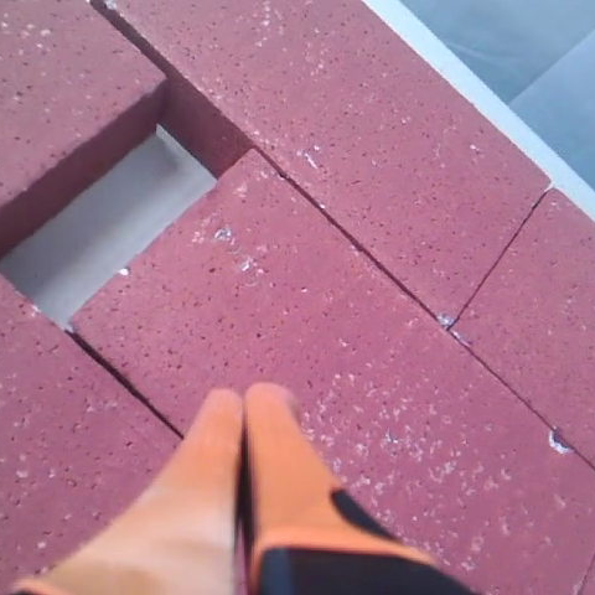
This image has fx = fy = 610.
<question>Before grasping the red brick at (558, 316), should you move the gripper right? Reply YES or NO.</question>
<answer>YES</answer>
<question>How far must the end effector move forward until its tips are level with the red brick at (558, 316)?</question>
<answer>17.9 centimetres in the pointing direction.</answer>
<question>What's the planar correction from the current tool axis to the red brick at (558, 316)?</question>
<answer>Move the gripper 15.8 centimetres to the right and 5.8 centimetres down.</answer>
